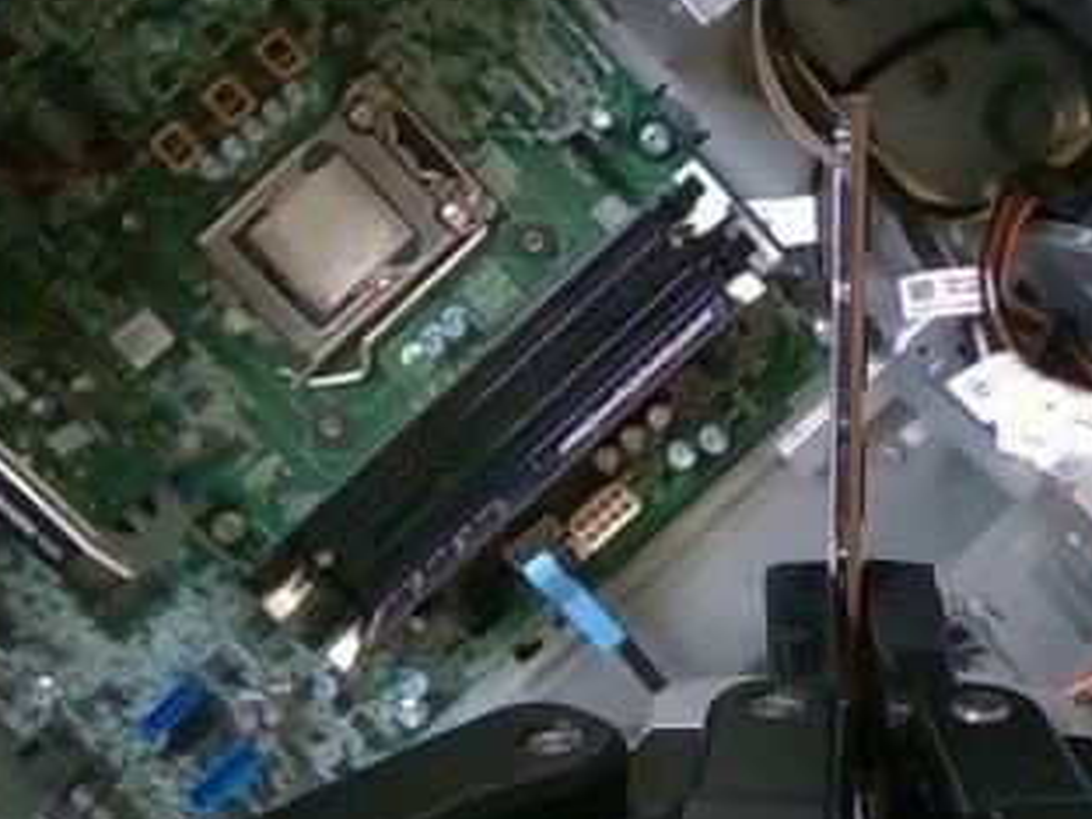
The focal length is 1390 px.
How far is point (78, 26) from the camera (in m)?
0.363
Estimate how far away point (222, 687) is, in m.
0.381
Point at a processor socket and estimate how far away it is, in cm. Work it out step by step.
Location: (369, 215)
Edge pixels: (262, 317), (440, 144)
Apparent size = √((440 - 262)² + (317 - 144)²) = 248 px
Real size ≈ 6.6 cm
Distance from the camera = focal length × real size / apparent size = 1390 × 6.6 / 248 = 37.0 cm
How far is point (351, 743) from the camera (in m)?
0.386
